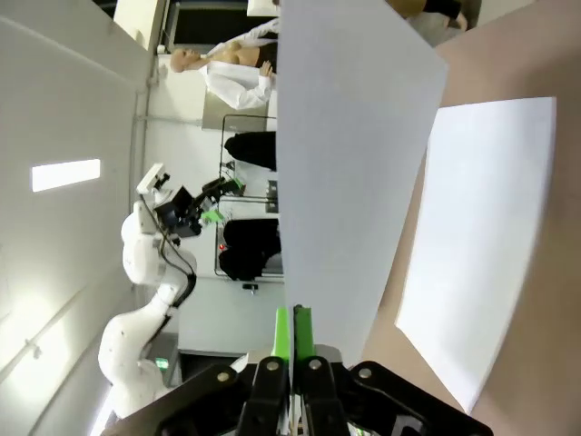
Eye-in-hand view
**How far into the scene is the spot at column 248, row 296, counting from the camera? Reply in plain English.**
Looking through the camera, the spot at column 248, row 296 is about 4.87 meters away.

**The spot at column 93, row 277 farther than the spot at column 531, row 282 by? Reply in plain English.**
The depth gap between the spot at column 531, row 282 and the farther spot at column 93, row 277 is 2.72 meters.

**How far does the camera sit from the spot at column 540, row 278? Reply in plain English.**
The camera is separated from the spot at column 540, row 278 by 0.21 meters.

